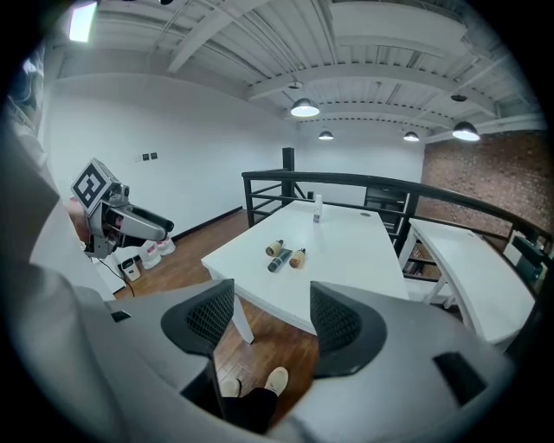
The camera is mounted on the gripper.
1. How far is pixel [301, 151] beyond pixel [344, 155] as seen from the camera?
0.86 m.
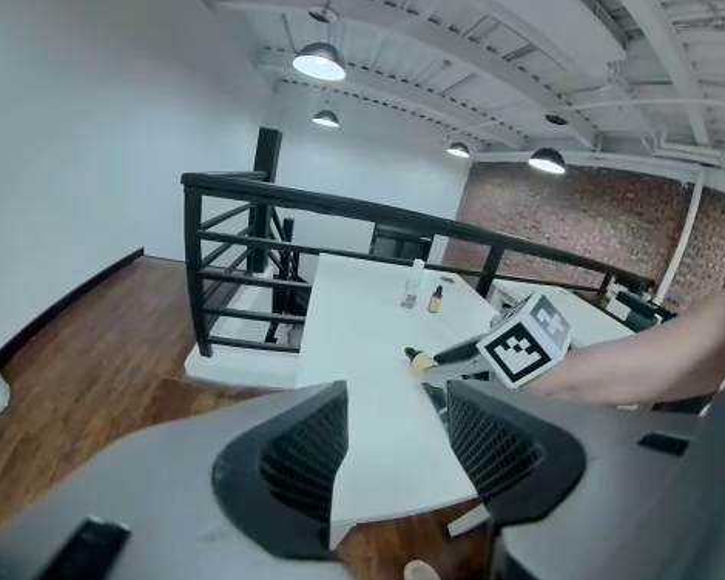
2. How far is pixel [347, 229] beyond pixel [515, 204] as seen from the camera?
1.87 m.
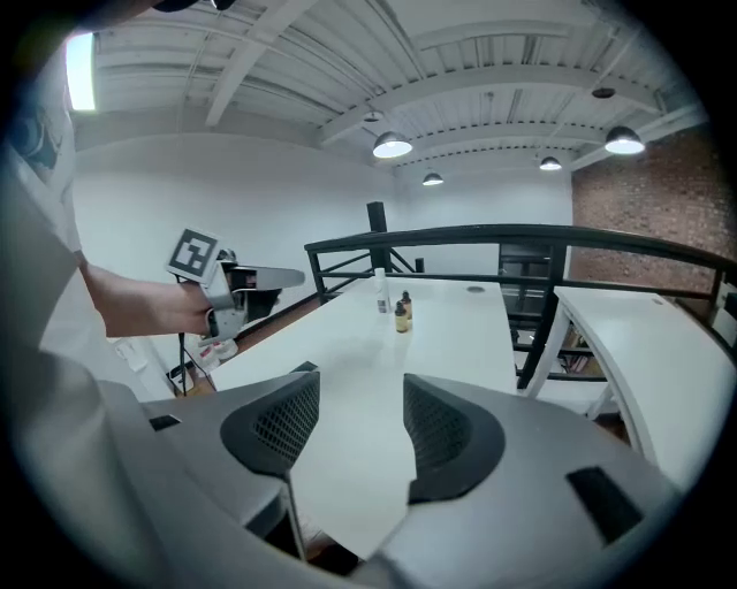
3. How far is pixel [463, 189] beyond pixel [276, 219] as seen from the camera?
2.18 m.
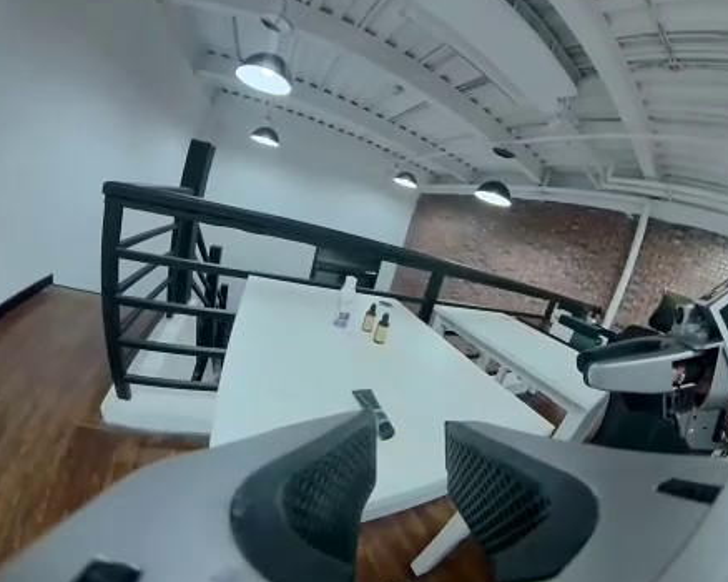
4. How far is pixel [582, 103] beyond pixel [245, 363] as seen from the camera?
1.18 m.
